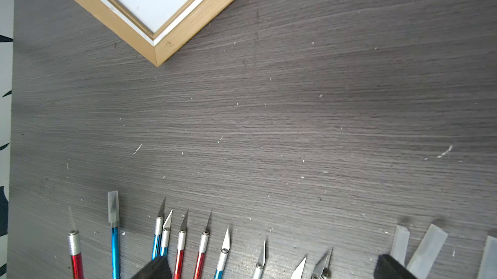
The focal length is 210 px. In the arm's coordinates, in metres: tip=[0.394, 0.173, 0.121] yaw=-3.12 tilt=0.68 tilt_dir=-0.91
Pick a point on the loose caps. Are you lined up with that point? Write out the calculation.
Loose caps: at (491, 271)
Spot straight below the gripper: (329, 211)
Error right in the picture ≈ 0.107 m
Error up in the picture ≈ -0.025 m
Picture right, in the arm's axes = (cos(yaw), sin(yaw)) = (cos(-3.12), sin(-3.12)) = (-1.000, -0.022)
Picture up, in the arm's axes = (-sin(yaw), cos(yaw)) = (0.022, -1.000)
Move = error right · picture right + error up · picture up = 0.107 · (-1.000, -0.022) + (-0.025) · (0.022, -1.000) = (-0.108, 0.023) m
Goal = tip + move = (0.394, 0.173) + (-0.108, 0.023) = (0.286, 0.196) m
Distance to move = √((-0.108)² + 0.023²) = 0.110 m
Lined up (within 0.02 m)? 0.110 ≥ 0.02, so no
